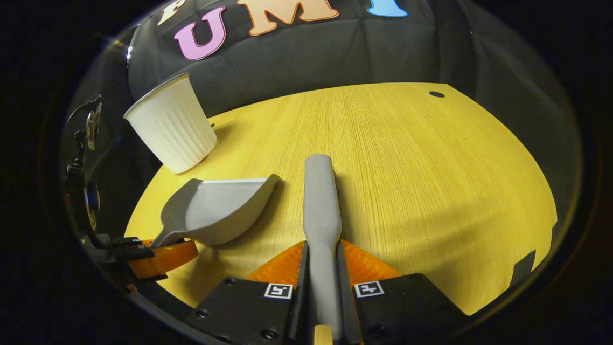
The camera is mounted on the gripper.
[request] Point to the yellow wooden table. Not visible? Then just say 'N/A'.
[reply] <418, 168>
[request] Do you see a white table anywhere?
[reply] No.
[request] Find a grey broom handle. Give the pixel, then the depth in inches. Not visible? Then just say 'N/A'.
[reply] <320, 201>, 5.6 inches
